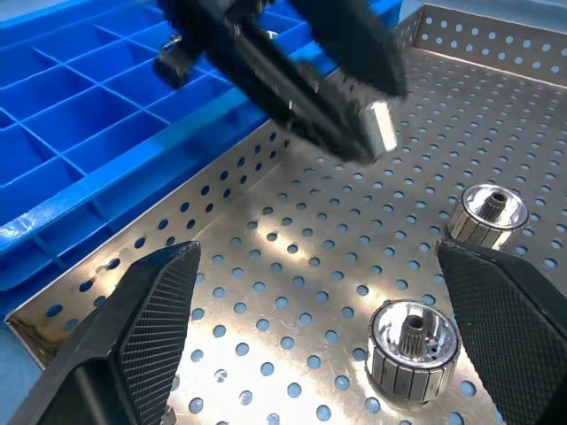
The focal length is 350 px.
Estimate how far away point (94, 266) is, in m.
0.163
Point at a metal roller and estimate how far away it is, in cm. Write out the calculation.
Position in the image: (414, 343)
Edge pixels: (409, 401), (418, 303)
Apparent size = √((418 - 409)² + (401 - 303)²) = 98 px
Real size ≈ 4.2 cm
Distance from the camera = focal length · real size / apparent size = 350 · 4.2 / 98 = 15.0 cm
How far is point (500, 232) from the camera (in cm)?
18.8
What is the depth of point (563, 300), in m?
0.065
